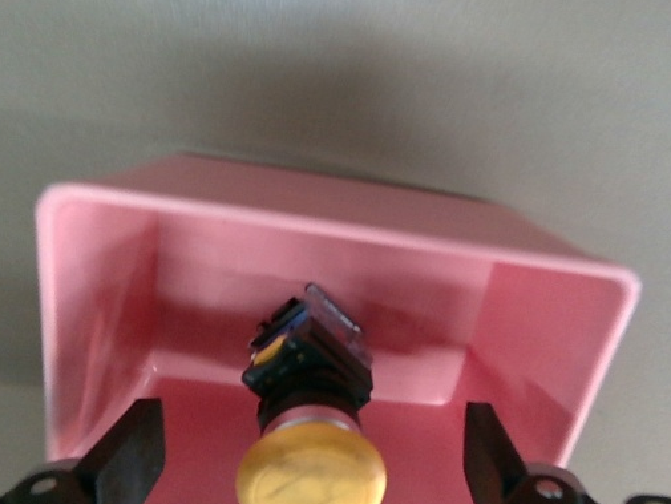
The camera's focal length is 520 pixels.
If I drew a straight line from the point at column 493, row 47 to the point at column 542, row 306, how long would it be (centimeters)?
8.9
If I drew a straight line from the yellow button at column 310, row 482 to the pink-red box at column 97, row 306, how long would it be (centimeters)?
7.4
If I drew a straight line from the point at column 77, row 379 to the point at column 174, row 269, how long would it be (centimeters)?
6.3
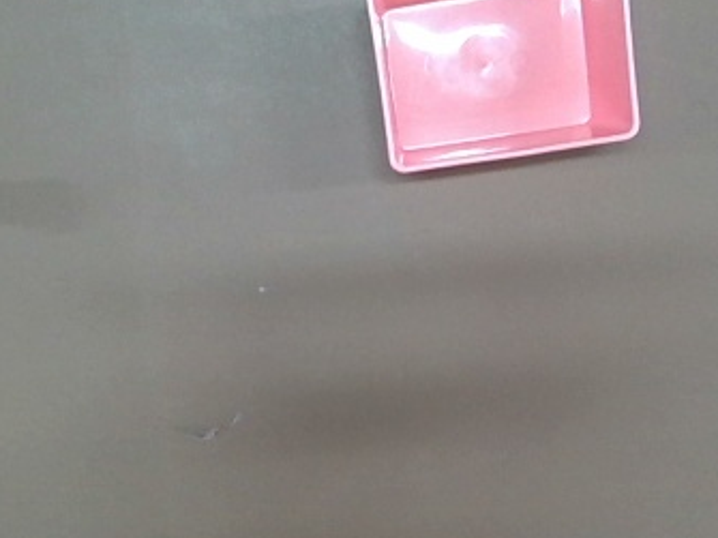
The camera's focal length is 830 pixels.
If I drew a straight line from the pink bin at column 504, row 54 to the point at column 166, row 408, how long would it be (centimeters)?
33.0
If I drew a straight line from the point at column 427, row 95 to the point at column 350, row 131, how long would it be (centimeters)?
5.5
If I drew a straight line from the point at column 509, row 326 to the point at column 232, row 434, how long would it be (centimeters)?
20.7
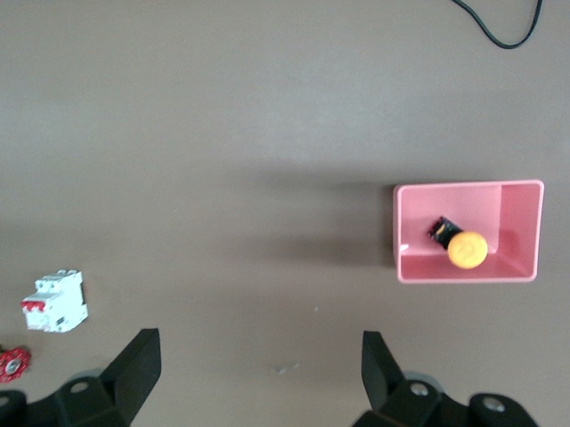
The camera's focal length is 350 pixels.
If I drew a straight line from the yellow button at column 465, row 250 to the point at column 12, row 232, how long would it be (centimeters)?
61.5
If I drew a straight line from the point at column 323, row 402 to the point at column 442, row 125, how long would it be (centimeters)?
41.7
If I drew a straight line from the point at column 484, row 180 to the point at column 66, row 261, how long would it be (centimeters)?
58.9
